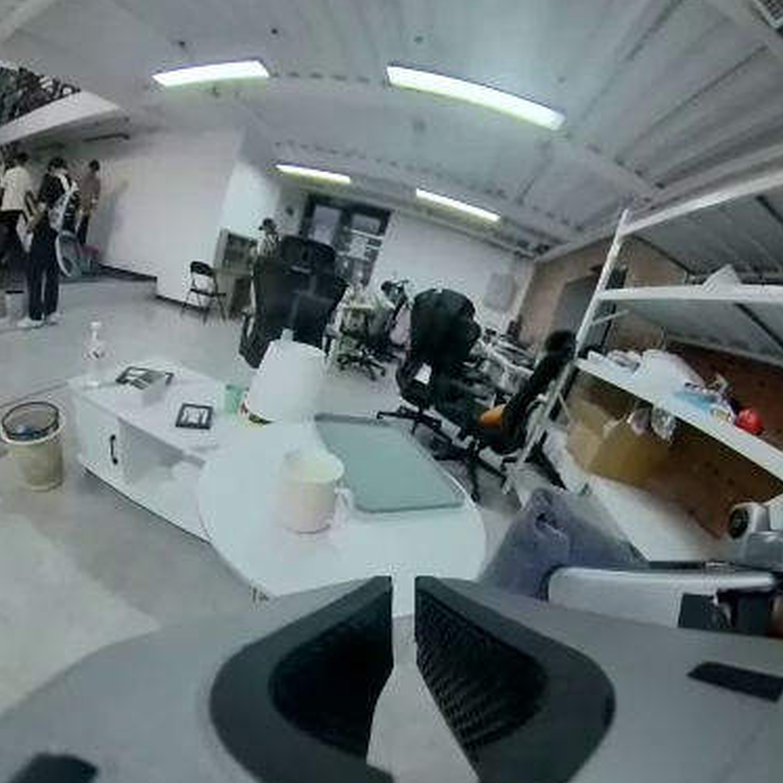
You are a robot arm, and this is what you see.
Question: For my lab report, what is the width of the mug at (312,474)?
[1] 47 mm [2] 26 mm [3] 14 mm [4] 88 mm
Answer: [4] 88 mm

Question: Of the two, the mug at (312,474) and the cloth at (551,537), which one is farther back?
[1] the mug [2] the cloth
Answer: [1] the mug

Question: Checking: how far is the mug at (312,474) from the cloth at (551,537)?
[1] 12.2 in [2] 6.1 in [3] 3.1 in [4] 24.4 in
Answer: [1] 12.2 in

